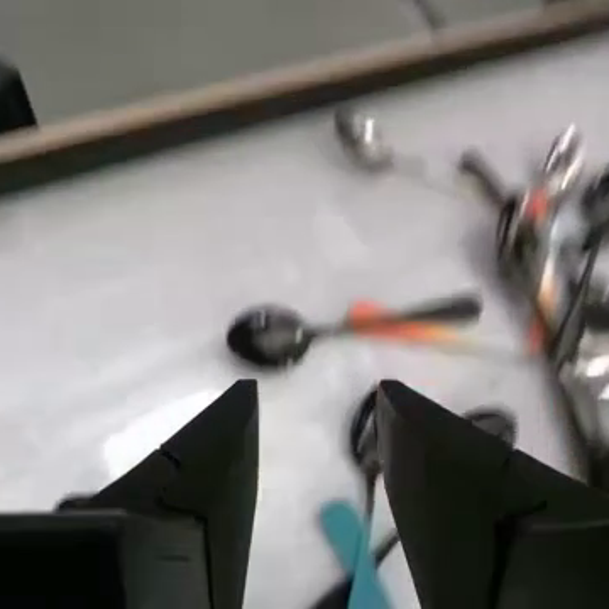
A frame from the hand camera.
(1) how far is the black-handled spoon at (271, 337) away from the gripper tips
Solution: Roughly 8.5 in.
